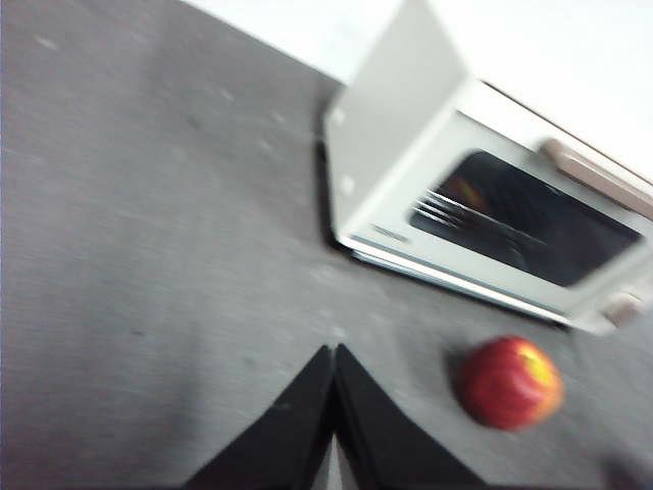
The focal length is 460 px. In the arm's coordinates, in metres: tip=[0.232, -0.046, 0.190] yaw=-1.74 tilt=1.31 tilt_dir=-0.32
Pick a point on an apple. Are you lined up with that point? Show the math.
Apple: at (511, 388)
Where the gripper would land if lowered straight down: below the picture
Offset right in the picture ≈ 0.221 m
Offset up in the picture ≈ 0.138 m
Picture right, in the arm's axes = (cos(yaw), sin(yaw)) = (cos(-1.74), sin(-1.74)) = (-0.168, -0.986)
Picture up, in the arm's axes = (-sin(yaw), cos(yaw)) = (0.986, -0.168)
Move = offset right × picture right + offset up × picture up = 0.221 × (-0.168, -0.986) + 0.138 × (0.986, -0.168) = (0.099, -0.241) m
Target = tip + move = (0.232, -0.046) + (0.099, -0.241) = (0.331, -0.287) m
Distance to move = √(0.099² + (-0.241)²) = 0.261 m
Lined up (within 0.02 m)? 0.261 ≥ 0.02, so no
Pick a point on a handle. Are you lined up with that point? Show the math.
Handle: at (574, 165)
Where the gripper would land if lowered straight down: below the picture
Offset right in the picture ≈ 0.176 m
Offset up in the picture ≈ 0.213 m
Picture right, in the arm's axes = (cos(yaw), sin(yaw)) = (cos(-1.74), sin(-1.74)) = (-0.168, -0.986)
Picture up, in the arm's axes = (-sin(yaw), cos(yaw)) = (0.986, -0.168)
Move = offset right × picture right + offset up × picture up = 0.176 × (-0.168, -0.986) + 0.213 × (0.986, -0.168) = (0.180, -0.209) m
Target = tip + move = (0.232, -0.046) + (0.180, -0.209) = (0.412, -0.255) m
Distance to move = √(0.180² + (-0.209)²) = 0.276 m
Lined up (within 0.02 m)? 0.276 ≥ 0.02, so no
